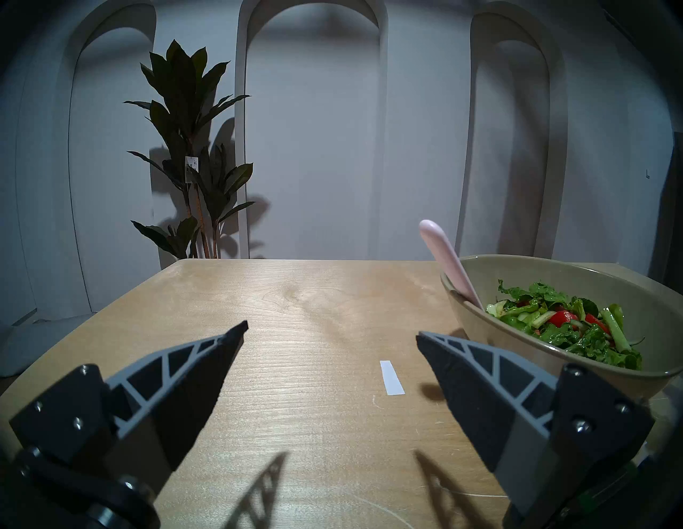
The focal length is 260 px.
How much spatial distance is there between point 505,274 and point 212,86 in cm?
148.5

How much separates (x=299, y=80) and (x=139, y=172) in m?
1.210

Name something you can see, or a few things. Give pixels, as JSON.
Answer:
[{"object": "spoon", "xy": [447, 260]}]

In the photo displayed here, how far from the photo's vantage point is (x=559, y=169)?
174.1cm

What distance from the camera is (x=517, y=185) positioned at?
1.879m

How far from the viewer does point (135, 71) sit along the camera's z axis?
4.307 feet

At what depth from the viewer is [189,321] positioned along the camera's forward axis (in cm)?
30.6

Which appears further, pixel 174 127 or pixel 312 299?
pixel 174 127

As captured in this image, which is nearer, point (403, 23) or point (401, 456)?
point (401, 456)

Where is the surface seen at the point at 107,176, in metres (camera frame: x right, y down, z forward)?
(-1.624, -0.626, 1.527)

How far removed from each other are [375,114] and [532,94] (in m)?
1.316

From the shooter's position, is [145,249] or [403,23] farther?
[145,249]

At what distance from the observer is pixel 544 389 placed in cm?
6.2

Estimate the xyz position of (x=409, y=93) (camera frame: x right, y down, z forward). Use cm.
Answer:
(42.1, -103.8, 144.8)

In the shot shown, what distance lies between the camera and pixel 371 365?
24.5cm

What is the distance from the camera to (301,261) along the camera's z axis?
0.536m

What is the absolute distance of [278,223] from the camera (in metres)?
1.775

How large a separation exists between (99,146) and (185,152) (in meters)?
0.999
